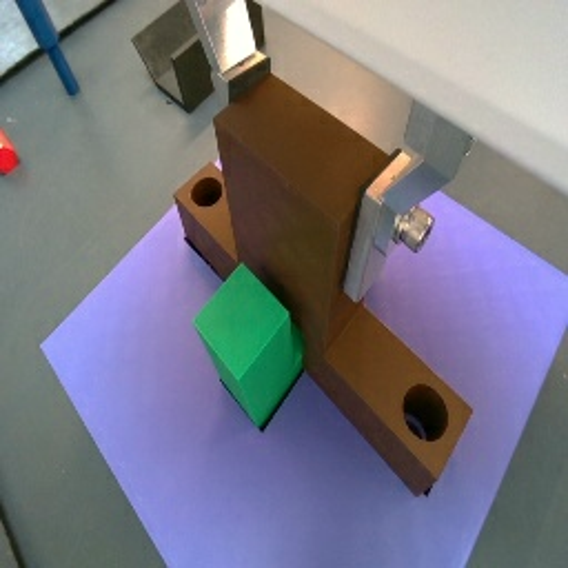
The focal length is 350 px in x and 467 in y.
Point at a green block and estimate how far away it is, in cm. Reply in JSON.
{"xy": [254, 342], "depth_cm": 14.2}
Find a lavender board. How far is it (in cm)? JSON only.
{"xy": [482, 311], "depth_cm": 19.7}
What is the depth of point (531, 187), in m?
0.294
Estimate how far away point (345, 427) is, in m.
0.179
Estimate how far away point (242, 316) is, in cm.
14.7
